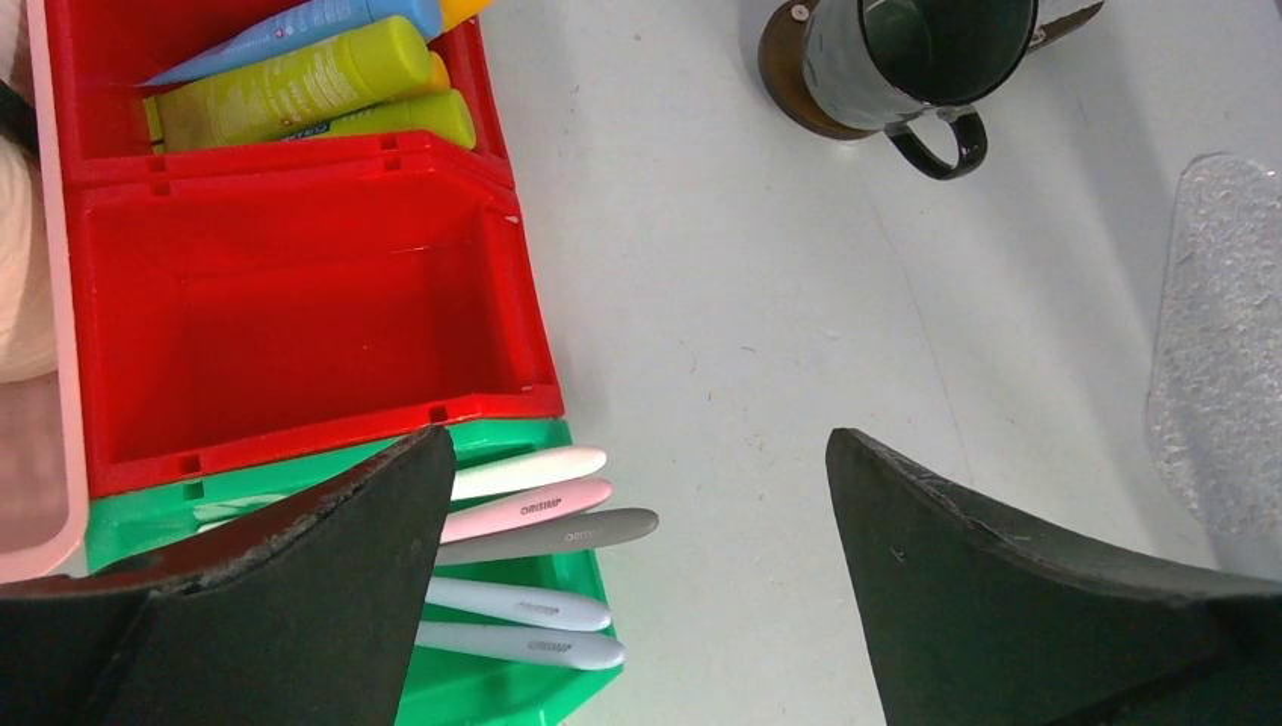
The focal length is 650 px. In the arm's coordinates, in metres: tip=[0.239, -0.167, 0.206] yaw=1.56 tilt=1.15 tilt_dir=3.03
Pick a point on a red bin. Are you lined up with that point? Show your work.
Red bin: pixel (303, 333)
Where the gripper would land, going straight down: (572, 491)
Offset right in the picture: about -0.134 m
Offset up in the picture: about 0.082 m
Picture right, in the arm's axes = (cos(yaw), sin(yaw)) = (cos(1.56), sin(1.56)) = (0.011, 1.000)
Picture up, in the arm's axes = (-sin(yaw), cos(yaw)) = (-1.000, 0.011)
Move = offset right * picture right + offset up * picture up = -0.134 * (0.011, 1.000) + 0.082 * (-1.000, 0.011) = (-0.083, -0.133) m
Goal = tip + move = (0.239, -0.167) + (-0.083, -0.133) = (0.156, -0.300) m
Length of the move = sqrt((-0.083)^2 + (-0.133)^2) = 0.157 m
Lined up (within 0.02 m)? 0.157 >= 0.02, so no
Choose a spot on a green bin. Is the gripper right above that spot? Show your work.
Green bin: pixel (499, 693)
Where the gripper would land, going straight down: (572, 491)
Offset right in the picture: about -0.028 m
Offset up in the picture: about -0.082 m
Picture right, in the arm's axes = (cos(yaw), sin(yaw)) = (cos(1.56), sin(1.56)) = (0.011, 1.000)
Picture up, in the arm's axes = (-sin(yaw), cos(yaw)) = (-1.000, 0.011)
Move = offset right * picture right + offset up * picture up = -0.028 * (0.011, 1.000) + (-0.082) * (-1.000, 0.011) = (0.082, -0.029) m
Goal = tip + move = (0.239, -0.167) + (0.082, -0.029) = (0.321, -0.196) m
Length of the move = sqrt(0.082^2 + (-0.029)^2) = 0.087 m
Lined up (within 0.02 m)? 0.087 >= 0.02, so no
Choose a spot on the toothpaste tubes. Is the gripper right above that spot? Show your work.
Toothpaste tubes: pixel (303, 83)
Where the gripper would land, going straight down: (572, 491)
Offset right in the picture: about -0.125 m
Offset up in the picture: about 0.173 m
Picture right, in the arm's axes = (cos(yaw), sin(yaw)) = (cos(1.56), sin(1.56)) = (0.011, 1.000)
Picture up, in the arm's axes = (-sin(yaw), cos(yaw)) = (-1.000, 0.011)
Move = offset right * picture right + offset up * picture up = -0.125 * (0.011, 1.000) + 0.173 * (-1.000, 0.011) = (-0.174, -0.123) m
Goal = tip + move = (0.239, -0.167) + (-0.174, -0.123) = (0.065, -0.290) m
Length of the move = sqrt((-0.174)^2 + (-0.123)^2) = 0.213 m
Lined up (within 0.02 m)? 0.213 >= 0.02, so no
